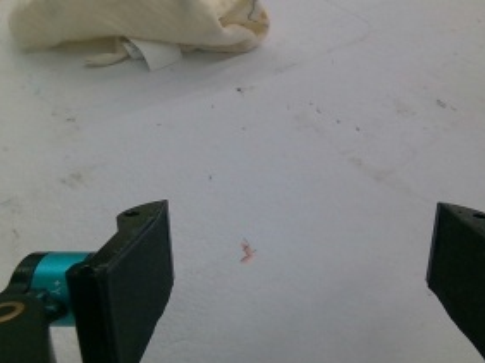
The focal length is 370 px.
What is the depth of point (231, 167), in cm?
22.0
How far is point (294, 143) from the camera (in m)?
0.236
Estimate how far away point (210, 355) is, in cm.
15.1
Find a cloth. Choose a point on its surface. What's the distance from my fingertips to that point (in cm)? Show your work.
Where the fingertips would meet: at (296, 231), depth: about 11.4 cm
Cloth: at (141, 26), depth: about 26.8 cm
Ahead = object depth - fingertip depth = 26.8 - 11.4 = 15.4 cm
Right of the fingertips: about -9.9 cm
Down from the fingertips: about -13.7 cm
Total distance = sqrt(ahead^2 + right^2 + down^2) = sqrt(15.4^2 + (-9.9)^2 + (-13.7)^2) = 22.9 cm
